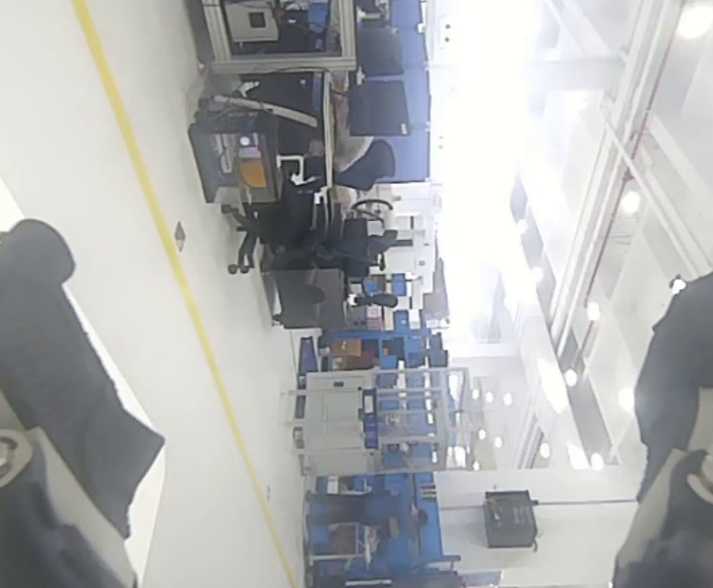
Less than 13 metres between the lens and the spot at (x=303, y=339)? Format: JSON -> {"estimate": true}
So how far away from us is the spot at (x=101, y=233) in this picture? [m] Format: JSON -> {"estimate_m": 2.20}
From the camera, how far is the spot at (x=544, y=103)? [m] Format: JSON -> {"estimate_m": 7.07}
